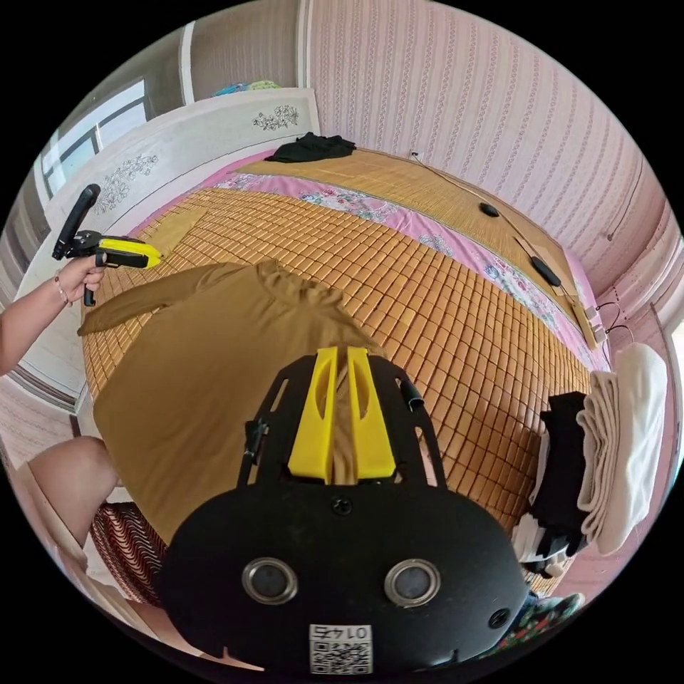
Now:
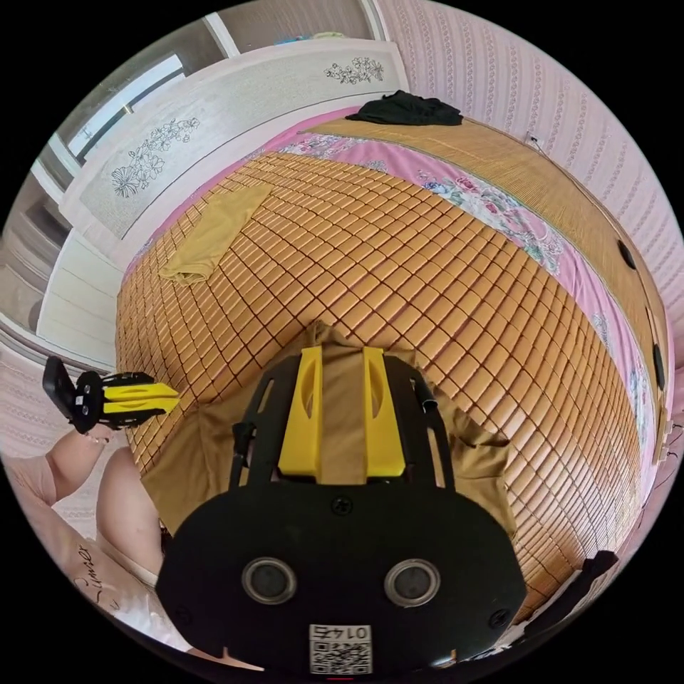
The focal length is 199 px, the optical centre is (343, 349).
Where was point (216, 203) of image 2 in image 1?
[168, 221]
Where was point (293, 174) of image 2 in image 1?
[221, 201]
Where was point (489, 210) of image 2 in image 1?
[340, 205]
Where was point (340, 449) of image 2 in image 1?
[231, 318]
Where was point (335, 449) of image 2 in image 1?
[229, 318]
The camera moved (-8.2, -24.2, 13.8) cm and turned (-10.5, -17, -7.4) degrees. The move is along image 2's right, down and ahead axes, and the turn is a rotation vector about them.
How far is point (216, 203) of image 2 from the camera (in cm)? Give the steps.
Match in image 1: (168, 221)
Lens distortion: too large to triangulate
Depth by eye ≈ 41.3 cm
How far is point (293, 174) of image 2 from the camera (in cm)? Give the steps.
Match in image 1: (221, 201)
Lens distortion: too large to triangulate
Depth by eye ≈ 38.3 cm
